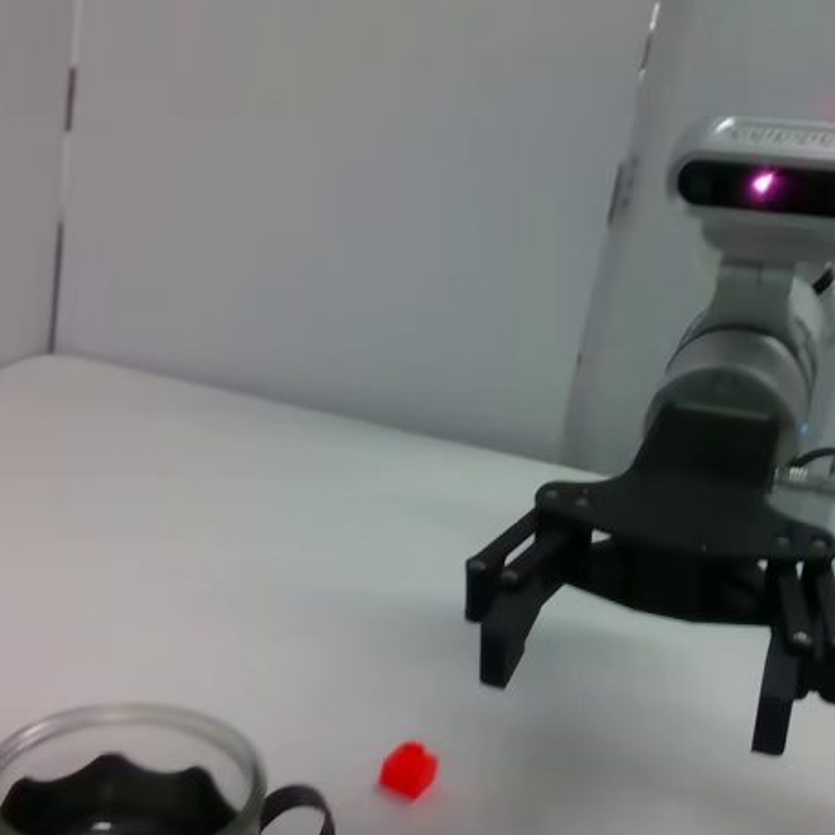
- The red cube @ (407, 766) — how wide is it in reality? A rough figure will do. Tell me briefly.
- The estimated width of the red cube @ (407, 766) is 0.02 metres.
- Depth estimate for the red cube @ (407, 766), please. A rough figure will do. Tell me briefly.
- Measured from the camera, the red cube @ (407, 766) is 0.40 metres away.
